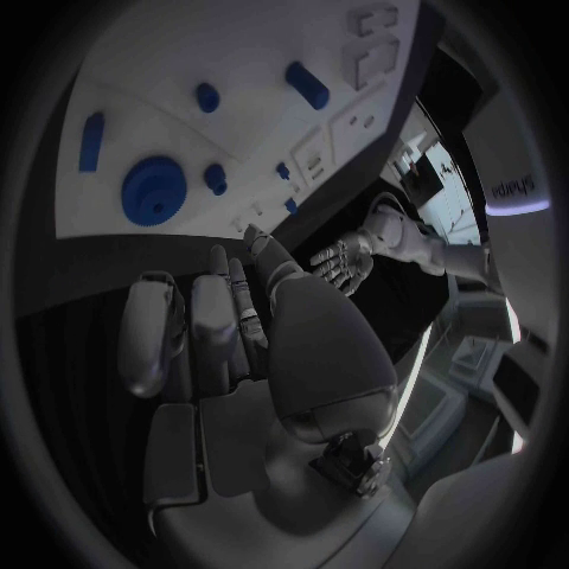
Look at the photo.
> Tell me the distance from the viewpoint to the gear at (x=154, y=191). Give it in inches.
approx. 3.7 in
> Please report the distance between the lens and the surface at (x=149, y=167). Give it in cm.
approx. 8.3 cm
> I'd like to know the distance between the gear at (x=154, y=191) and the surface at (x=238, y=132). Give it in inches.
approx. 3.1 in
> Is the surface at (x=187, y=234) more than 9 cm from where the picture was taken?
yep
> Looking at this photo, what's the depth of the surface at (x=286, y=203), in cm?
approx. 30.4 cm
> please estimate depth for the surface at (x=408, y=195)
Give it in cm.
approx. 125.0 cm
